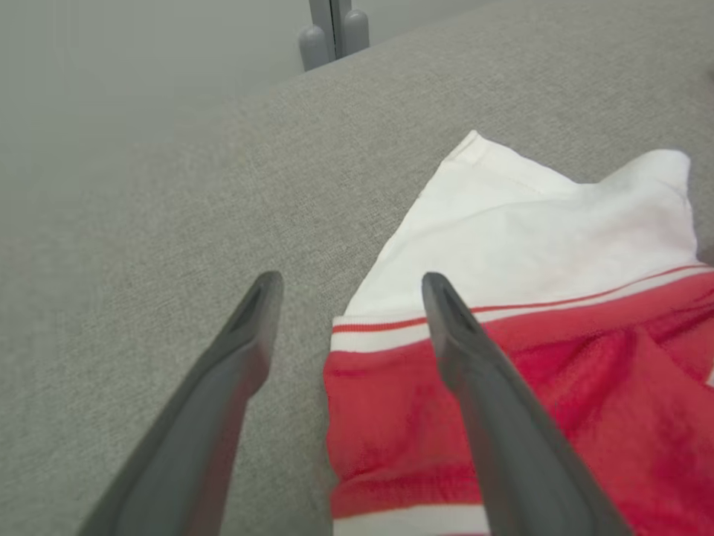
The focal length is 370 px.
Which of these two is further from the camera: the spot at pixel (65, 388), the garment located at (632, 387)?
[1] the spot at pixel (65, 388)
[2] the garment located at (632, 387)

[1]

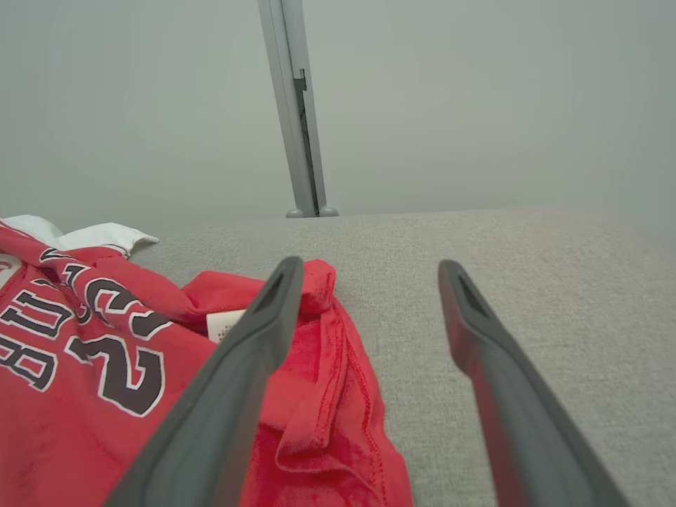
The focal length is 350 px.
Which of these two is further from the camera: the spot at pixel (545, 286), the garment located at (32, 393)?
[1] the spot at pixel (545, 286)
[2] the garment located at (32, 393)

[1]

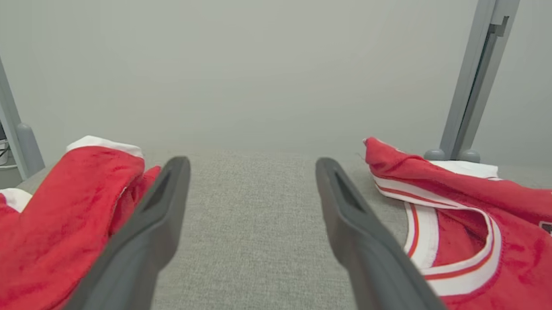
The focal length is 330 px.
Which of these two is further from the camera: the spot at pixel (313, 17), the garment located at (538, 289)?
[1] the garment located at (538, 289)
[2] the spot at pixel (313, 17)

[2]

